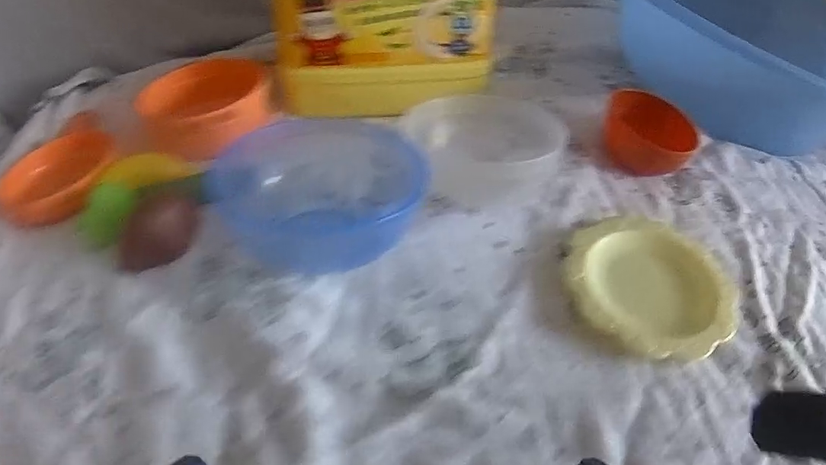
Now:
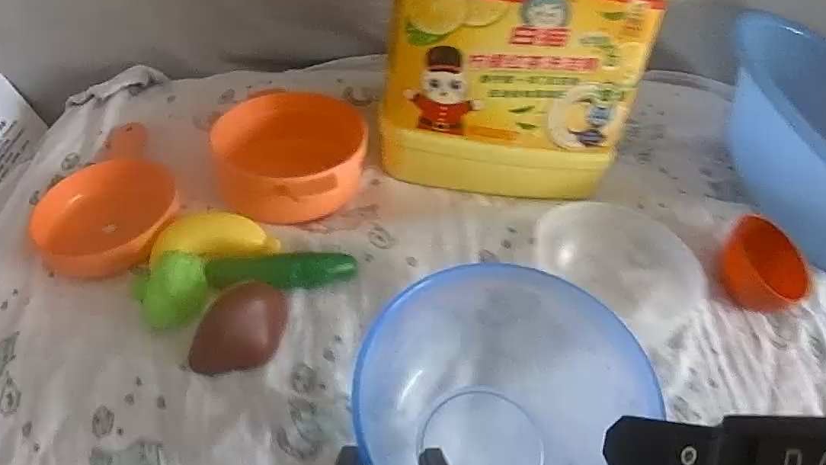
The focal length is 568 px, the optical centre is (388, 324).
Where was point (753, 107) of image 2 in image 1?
[627, 3]
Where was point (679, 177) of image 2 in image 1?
[572, 82]
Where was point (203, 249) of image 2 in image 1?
[130, 181]
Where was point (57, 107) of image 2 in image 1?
[25, 116]
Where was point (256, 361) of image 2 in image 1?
[172, 256]
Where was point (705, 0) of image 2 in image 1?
out of view
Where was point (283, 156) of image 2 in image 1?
[203, 111]
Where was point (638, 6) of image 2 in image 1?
out of view
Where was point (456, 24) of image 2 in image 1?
out of view
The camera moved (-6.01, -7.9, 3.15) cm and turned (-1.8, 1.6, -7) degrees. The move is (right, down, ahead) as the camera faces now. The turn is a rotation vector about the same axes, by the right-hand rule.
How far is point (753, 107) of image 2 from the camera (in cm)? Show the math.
Same point in image 1: (627, 3)
Lens distortion: too large to triangulate
Depth by eye ≈ 32.5 cm
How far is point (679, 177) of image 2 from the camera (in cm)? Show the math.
Same point in image 1: (572, 82)
Lens distortion: too large to triangulate
Depth by eye ≈ 38.3 cm
